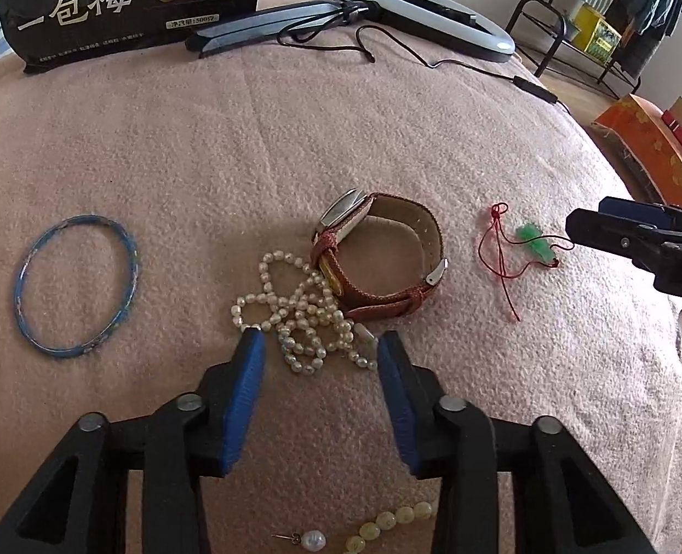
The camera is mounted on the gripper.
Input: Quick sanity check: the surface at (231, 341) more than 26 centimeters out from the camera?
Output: no
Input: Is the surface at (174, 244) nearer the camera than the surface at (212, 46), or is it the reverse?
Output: surface at (174, 244)
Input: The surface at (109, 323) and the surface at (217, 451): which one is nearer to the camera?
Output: surface at (217, 451)
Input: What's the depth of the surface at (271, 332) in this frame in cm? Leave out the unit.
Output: 13.1
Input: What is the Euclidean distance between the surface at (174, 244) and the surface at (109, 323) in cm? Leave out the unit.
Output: 4.6
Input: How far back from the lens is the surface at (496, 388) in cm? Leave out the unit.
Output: 14.1
